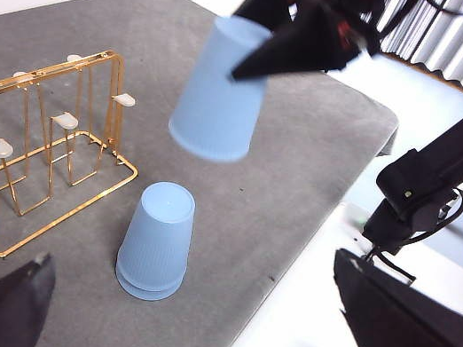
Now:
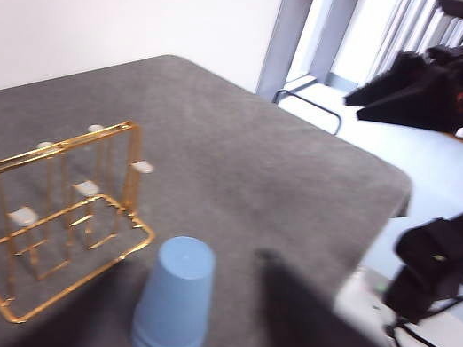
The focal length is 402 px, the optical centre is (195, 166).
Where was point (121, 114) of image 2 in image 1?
[101, 46]
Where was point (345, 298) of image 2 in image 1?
[326, 231]
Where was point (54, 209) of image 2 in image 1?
[34, 146]
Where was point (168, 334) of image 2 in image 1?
[152, 264]
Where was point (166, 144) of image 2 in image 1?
[150, 80]
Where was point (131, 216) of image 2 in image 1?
[115, 153]
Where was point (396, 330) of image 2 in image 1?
[374, 259]
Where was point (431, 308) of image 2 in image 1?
[408, 237]
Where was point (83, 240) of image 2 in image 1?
[66, 177]
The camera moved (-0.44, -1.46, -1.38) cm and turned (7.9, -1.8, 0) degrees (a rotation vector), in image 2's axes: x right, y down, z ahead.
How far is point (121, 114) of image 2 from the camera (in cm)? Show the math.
In image 1: (101, 46)
Lens distortion: small
Corrected for the turn = (101, 46) rotated by (-7.9, 1.8, 0) degrees = (117, 105)
Parallax in y = 105 - 114 = -9 px, too small to triangulate
Estimated depth ≈ 92.2 cm
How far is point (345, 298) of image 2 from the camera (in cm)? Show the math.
In image 1: (326, 231)
Lens distortion: small
Corrected for the turn = (326, 231) rotated by (-7.9, 1.8, 0) degrees = (345, 291)
Parallax in y = 291 - 298 = -7 px, too small to triangulate
Estimated depth ≈ 60.6 cm
